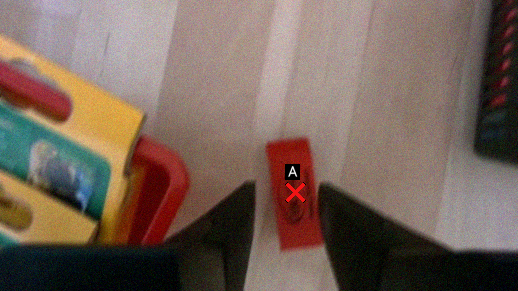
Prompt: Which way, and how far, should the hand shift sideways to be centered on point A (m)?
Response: 0.005 m to the right

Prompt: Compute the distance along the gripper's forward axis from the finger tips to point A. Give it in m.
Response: around 0.009 m

